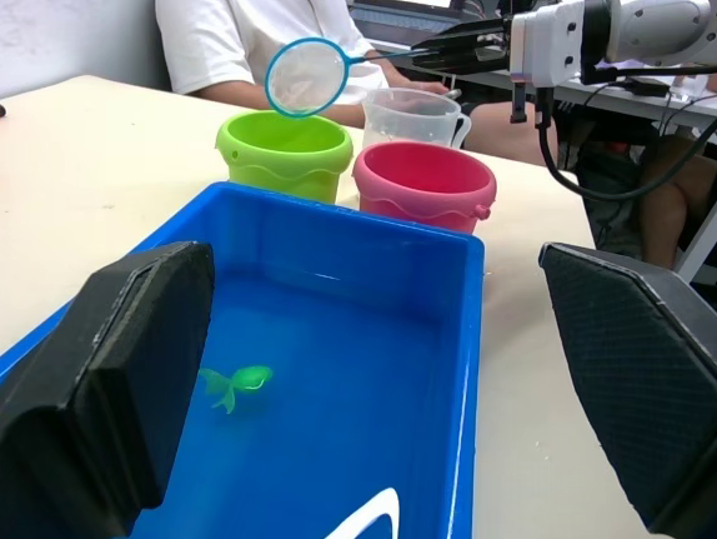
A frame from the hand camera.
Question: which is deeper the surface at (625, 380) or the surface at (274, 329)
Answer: the surface at (274, 329)

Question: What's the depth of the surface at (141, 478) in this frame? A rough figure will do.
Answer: 0.07 metres

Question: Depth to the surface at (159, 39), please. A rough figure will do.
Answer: 0.90 metres

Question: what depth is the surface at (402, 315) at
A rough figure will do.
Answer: 0.35 metres

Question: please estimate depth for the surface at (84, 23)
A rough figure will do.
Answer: 0.77 metres

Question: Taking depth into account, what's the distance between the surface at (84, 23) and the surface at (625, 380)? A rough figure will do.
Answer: 0.94 metres

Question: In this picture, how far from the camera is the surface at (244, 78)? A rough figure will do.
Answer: 0.84 metres

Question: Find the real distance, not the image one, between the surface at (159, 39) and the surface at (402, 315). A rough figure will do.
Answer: 0.82 metres

